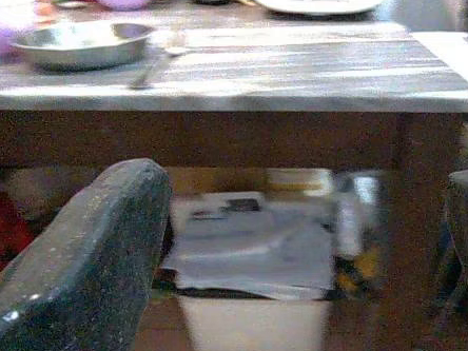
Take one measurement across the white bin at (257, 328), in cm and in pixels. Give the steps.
Physical size ≈ 29.6 cm
Opposite edges: (187, 326), (325, 331)
Size in the image = √((325 - 187)² + (331 - 326)²) = 138 px
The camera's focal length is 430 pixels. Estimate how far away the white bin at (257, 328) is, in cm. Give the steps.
Distance from the camera = focal length × physical size / size in the image = 430 × 29.6 / 138 = 92.2 cm
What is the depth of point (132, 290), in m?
0.08
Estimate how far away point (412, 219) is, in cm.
48.4
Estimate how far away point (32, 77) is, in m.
0.44
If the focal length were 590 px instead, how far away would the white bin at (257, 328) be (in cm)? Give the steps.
Distance from the camera = focal length × physical size / size in the image = 590 × 29.6 / 138 = 126.6 cm
